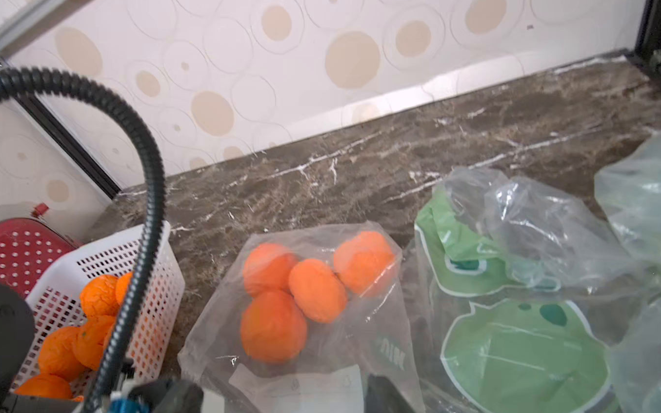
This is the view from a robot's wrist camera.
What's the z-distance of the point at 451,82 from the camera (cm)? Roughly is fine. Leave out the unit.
66
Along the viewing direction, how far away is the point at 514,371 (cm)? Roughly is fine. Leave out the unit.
27
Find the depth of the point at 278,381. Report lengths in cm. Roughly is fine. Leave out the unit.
36
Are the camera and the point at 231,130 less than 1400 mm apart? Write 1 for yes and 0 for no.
1
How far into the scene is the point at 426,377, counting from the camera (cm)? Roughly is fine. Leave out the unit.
32
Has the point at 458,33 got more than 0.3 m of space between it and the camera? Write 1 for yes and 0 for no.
1
